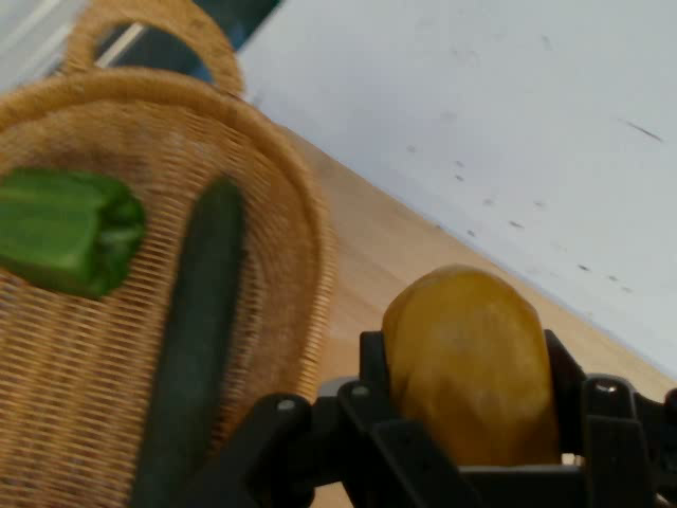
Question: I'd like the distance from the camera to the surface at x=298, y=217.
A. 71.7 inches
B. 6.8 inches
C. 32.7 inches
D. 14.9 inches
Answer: D

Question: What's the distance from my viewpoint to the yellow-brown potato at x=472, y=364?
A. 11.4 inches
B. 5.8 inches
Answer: B

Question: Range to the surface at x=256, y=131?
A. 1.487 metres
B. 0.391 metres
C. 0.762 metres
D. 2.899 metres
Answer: B

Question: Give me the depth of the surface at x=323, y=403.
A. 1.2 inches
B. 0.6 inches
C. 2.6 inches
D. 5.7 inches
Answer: D

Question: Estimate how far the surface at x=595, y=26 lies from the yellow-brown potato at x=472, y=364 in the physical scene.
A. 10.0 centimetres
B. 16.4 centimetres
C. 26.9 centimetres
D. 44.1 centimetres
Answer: D

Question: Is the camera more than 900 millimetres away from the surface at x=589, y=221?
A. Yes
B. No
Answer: B

